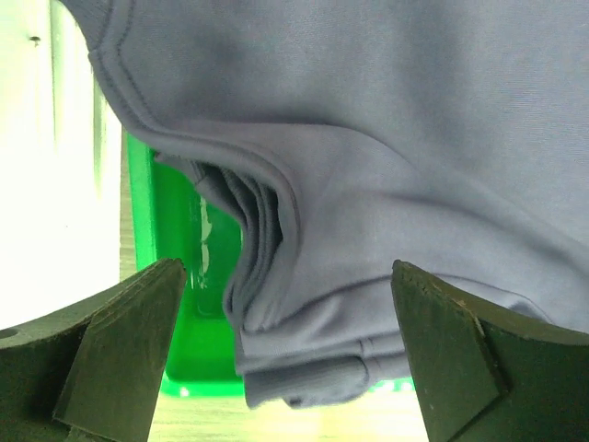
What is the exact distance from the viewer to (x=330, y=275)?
181 mm

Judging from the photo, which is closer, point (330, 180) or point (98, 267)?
point (330, 180)

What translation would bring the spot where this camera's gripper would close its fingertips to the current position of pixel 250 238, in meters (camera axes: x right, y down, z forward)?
(-0.018, -0.011, 0.026)

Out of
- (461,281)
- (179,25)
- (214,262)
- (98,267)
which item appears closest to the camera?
(179,25)

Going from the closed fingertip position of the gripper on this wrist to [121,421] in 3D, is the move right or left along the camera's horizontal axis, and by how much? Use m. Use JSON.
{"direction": "left", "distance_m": 0.043}

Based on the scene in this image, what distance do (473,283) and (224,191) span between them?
14.9cm

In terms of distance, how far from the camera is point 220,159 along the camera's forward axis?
0.492ft

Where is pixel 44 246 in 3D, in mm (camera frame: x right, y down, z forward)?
(-185, 17, 263)

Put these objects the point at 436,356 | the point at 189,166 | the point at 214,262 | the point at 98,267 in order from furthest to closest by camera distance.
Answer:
1. the point at 98,267
2. the point at 214,262
3. the point at 189,166
4. the point at 436,356

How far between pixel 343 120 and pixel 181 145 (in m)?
0.077

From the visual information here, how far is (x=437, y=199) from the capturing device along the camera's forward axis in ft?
0.635

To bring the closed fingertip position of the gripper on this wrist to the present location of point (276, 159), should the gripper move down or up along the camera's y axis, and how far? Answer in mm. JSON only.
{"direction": "up", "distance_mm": 46}

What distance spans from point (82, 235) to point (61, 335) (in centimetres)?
21.8

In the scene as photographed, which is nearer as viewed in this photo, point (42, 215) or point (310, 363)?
point (310, 363)

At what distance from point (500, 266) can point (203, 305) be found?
0.621ft

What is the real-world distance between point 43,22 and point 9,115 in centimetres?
6.5

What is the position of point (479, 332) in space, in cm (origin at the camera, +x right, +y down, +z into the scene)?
(4.2, 2.5, 8.2)

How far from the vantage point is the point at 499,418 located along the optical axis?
0.075 meters

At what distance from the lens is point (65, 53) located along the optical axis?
0.766 ft

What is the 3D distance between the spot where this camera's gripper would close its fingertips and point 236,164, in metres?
0.048

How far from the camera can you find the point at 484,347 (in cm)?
7.9

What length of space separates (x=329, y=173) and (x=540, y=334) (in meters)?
0.119

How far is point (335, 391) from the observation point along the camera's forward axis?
187 millimetres

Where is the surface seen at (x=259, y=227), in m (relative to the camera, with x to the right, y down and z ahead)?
(-0.017, 0.002, 0.172)

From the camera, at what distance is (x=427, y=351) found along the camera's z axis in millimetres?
112

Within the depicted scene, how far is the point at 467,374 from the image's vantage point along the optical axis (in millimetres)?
86

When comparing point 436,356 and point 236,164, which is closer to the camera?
point 436,356
